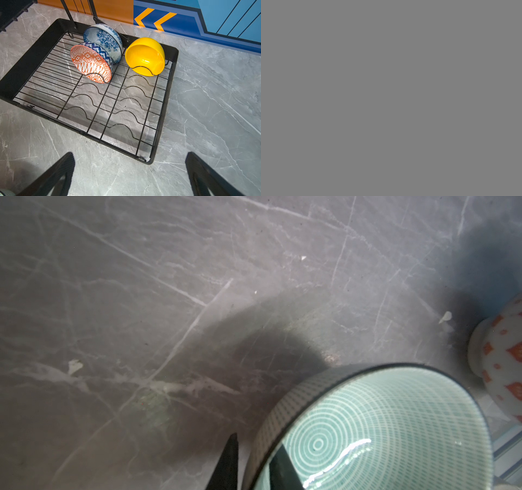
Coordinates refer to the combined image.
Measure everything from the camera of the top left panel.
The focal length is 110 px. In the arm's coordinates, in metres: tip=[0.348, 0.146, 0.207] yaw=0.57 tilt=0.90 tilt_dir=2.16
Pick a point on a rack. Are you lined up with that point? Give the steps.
Rack: at (28, 60)
Where the gripper would land if lowered vertically: (133, 152)
Offset right in the image ≈ -0.301 m
Offset up in the image ≈ 0.227 m
Image right, in the arm's axes = (cos(yaw), sin(yaw)) = (cos(0.57), sin(0.57)) = (0.842, 0.540)
Image up, in the arm's axes = (-sin(yaw), cos(yaw)) = (-0.540, 0.842)
Move = offset right × image right + offset up × image up = -0.301 × (0.842, 0.540) + 0.227 × (-0.540, 0.842) = (-0.376, 0.029) m
Goal = tip + move = (0.348, 0.146) + (-0.376, 0.029) = (-0.028, 0.175) m
Distance to move = √((-0.376)² + 0.029²) = 0.377 m
Lined up (within 0.02 m)? 0.377 ≥ 0.02, so no
